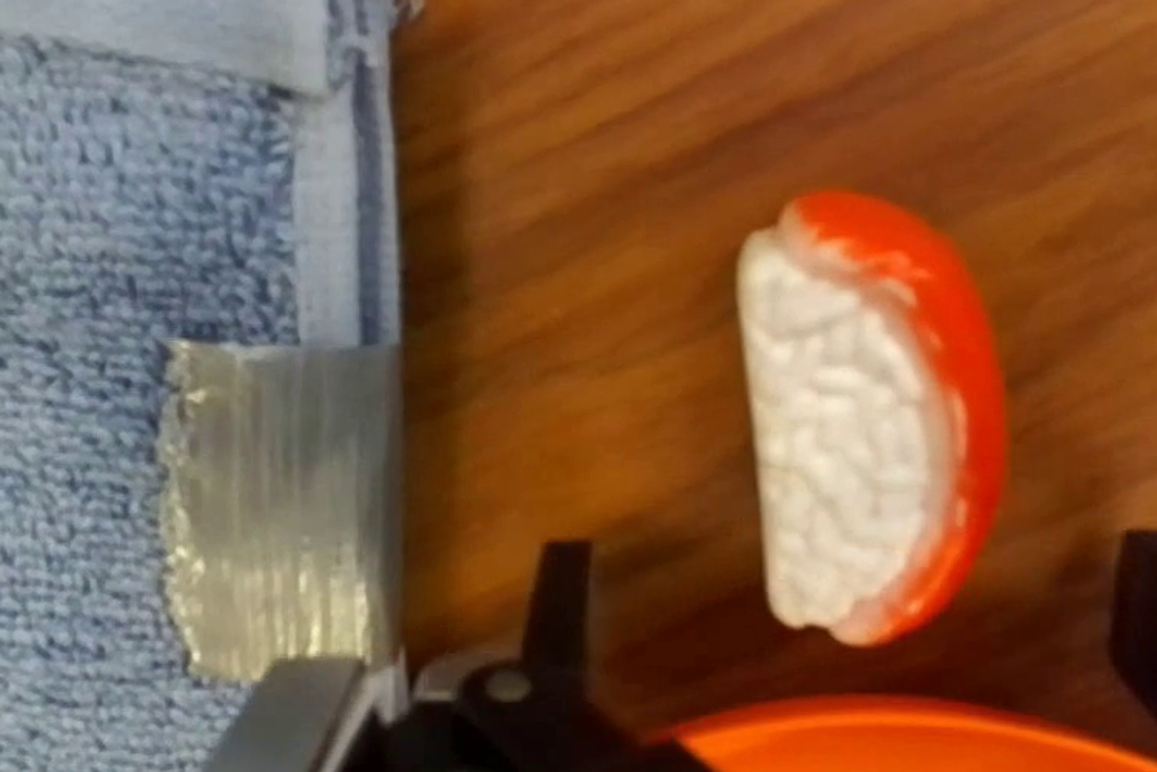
Query: In this image, is the plush toy narrower than 5 cm?
Result: yes
Query: Measure longest side of the plush toy.
Result: Approximately 5.7 cm.
